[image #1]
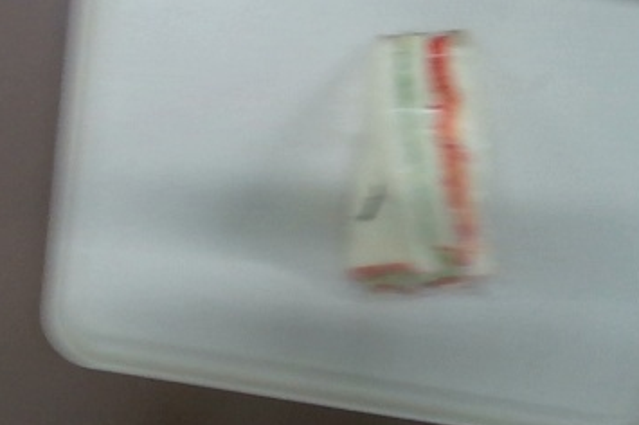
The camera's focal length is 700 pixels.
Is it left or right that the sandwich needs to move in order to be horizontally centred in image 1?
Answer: left
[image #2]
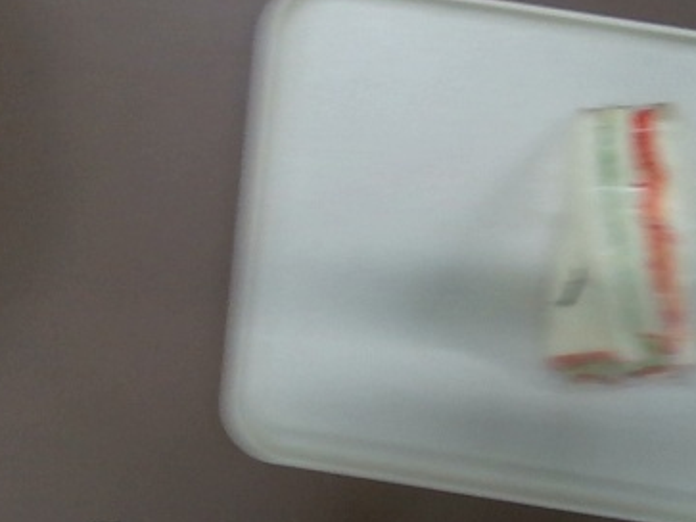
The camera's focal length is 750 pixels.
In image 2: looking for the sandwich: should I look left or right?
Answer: right
